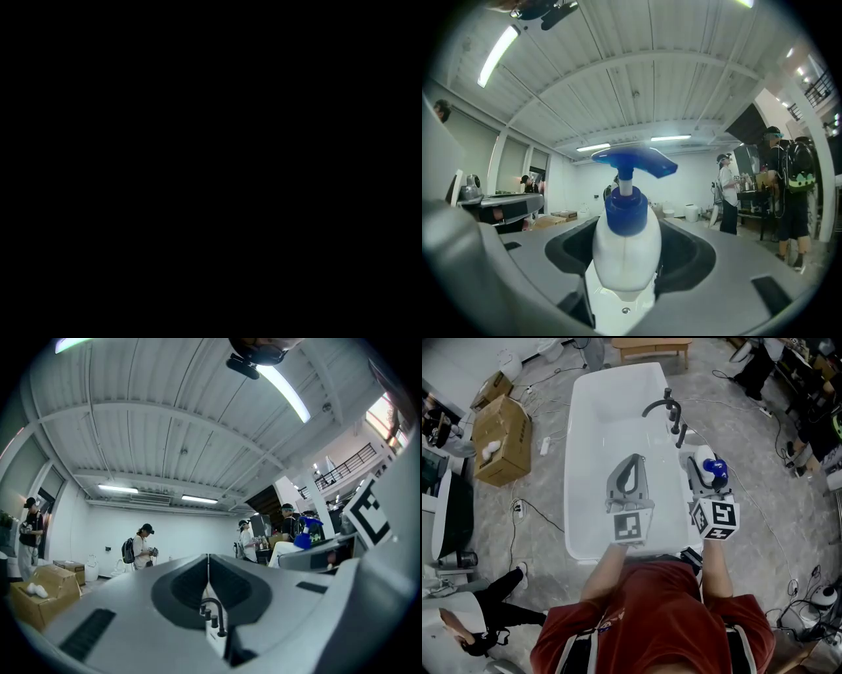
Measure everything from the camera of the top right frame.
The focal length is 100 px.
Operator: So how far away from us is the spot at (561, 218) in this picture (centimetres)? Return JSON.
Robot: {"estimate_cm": 155.5}
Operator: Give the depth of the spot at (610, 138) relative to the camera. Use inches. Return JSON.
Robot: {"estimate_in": 120.5}
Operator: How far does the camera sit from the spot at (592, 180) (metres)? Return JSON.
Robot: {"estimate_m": 4.008}
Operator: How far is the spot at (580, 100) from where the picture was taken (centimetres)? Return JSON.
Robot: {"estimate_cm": 159.5}
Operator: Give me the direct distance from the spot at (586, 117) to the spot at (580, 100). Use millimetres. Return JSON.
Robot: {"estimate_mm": 480}
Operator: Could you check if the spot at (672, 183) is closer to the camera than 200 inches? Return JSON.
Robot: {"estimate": true}
